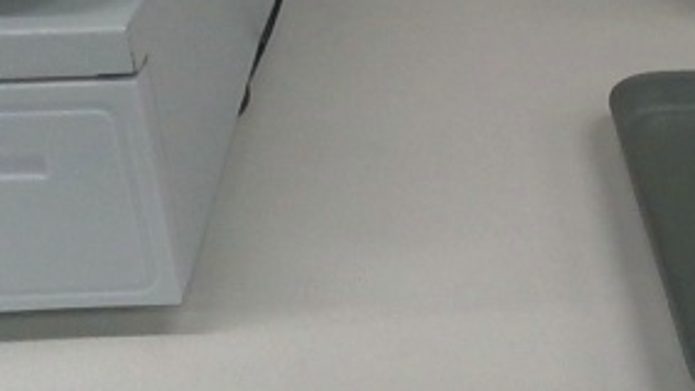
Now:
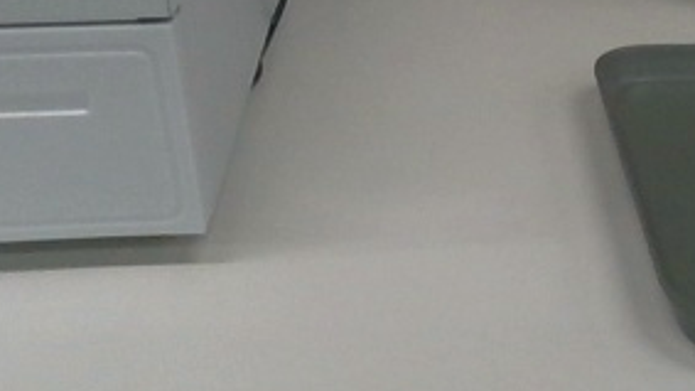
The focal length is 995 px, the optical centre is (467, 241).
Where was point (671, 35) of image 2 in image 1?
[689, 54]
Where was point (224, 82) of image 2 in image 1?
[204, 125]
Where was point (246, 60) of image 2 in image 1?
[230, 91]
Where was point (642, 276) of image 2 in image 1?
[666, 351]
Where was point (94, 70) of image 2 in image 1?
[51, 130]
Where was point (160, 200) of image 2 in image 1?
[130, 269]
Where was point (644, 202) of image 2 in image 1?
[667, 262]
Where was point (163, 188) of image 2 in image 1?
[132, 256]
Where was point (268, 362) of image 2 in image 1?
out of view
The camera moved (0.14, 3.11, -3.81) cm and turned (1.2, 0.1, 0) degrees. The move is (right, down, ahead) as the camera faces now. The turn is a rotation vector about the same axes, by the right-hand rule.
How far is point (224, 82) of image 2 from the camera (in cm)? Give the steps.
Match in image 1: (204, 125)
Lens distortion: small
Corrected for the turn = (204, 125) rotated by (-1.2, -0.1, 0) degrees = (203, 146)
Disparity in y = 146 − 82 = 64 px
Pixels from centre = 146 − 241 = -95 px
Depth = (focal length × move down − pixels from centre × move ahead) ÷ disparity = (995 × 3.11 − (-95) × (-3.81)) ÷ 64 = (3094.45 − 361.95) ÷ 64 = 2732.5 ÷ 64 = 42.7 cm
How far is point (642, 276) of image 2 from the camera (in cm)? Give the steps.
Match in image 1: (666, 351)
Lens distortion: small
Corrected for the turn = (666, 351) rotated by (-1.2, -0.1, 0) degrees = (665, 372)
Disparity in y = 372 − 276 = 96 px
Pixels from centre = 372 − 241 = 131 px
Depth = (focal length × move down − pixels from centre × move ahead) ÷ disparity = (995 × 3.11 − 131 × (-3.81)) ÷ 96 = (3094.45 − (-499.11)) ÷ 96 = 3593.56 ÷ 96 = 37.4 cm
